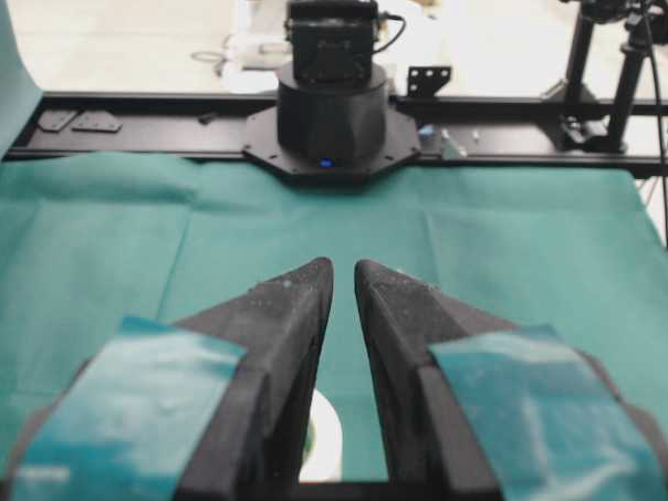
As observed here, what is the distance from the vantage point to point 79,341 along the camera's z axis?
0.555 meters

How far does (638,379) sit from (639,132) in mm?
501

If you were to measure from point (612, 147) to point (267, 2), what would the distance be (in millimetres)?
2516

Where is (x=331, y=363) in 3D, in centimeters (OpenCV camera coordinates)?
(-0.2, 8.7, 54.1)

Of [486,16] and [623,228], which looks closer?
[623,228]

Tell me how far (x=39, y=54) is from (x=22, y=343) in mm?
2449

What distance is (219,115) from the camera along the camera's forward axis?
3.104ft

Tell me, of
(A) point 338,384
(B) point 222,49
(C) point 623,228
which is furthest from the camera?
(B) point 222,49

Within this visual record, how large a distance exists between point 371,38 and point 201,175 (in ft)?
0.777

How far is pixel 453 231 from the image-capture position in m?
0.693

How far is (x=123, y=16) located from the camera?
3.120 meters

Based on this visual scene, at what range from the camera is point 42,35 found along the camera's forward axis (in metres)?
2.867

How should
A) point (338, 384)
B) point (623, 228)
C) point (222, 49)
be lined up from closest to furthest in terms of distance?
1. point (338, 384)
2. point (623, 228)
3. point (222, 49)

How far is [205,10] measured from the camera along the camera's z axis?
320.7cm

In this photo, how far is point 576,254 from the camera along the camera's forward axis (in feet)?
2.177

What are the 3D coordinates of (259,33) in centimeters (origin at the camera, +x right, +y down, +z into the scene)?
(-29.3, -85.1, 274.7)

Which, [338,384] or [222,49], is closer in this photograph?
[338,384]

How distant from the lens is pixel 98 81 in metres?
2.447

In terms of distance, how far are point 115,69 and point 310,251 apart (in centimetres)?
214.5

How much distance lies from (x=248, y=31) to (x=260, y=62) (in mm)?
331

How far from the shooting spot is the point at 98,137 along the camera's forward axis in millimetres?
878

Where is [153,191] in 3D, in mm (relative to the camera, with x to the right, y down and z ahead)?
(-193, -63, 748)

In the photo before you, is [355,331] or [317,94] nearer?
[355,331]
